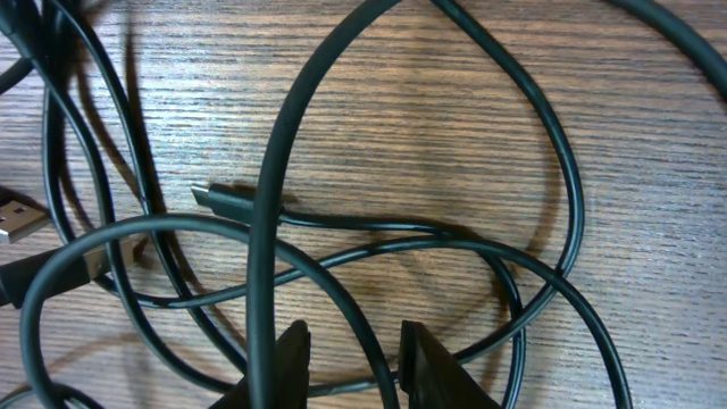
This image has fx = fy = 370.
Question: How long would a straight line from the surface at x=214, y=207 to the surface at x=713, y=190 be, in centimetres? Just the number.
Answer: 13.4

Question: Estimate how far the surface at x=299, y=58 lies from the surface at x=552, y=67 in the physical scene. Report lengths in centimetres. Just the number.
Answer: 6.6

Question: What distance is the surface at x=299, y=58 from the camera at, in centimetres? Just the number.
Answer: 9.9

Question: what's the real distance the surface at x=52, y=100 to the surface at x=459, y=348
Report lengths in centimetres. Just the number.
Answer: 14.1

